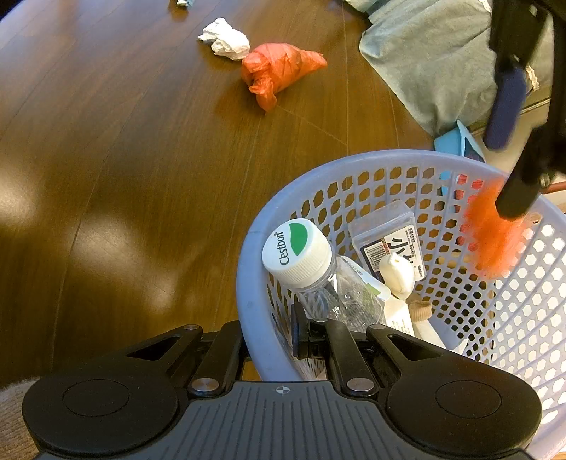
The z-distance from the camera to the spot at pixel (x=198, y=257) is 23.4 centimetres.
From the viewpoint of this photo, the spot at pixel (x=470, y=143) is 53.2 centimetres away.
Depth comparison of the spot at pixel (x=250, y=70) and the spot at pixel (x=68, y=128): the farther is the spot at pixel (x=250, y=70).
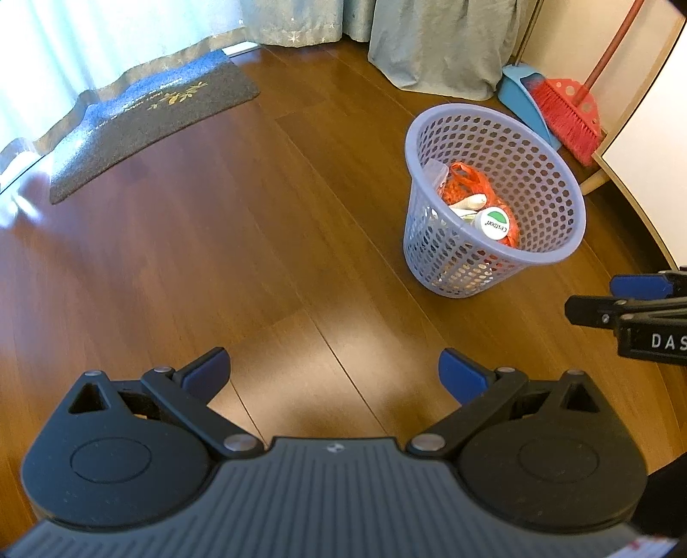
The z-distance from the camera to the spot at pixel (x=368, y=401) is 41.3 centimetres.
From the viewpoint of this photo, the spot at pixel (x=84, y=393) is 7.0 centimetres away.
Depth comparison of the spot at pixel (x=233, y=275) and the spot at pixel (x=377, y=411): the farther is the spot at pixel (x=233, y=275).
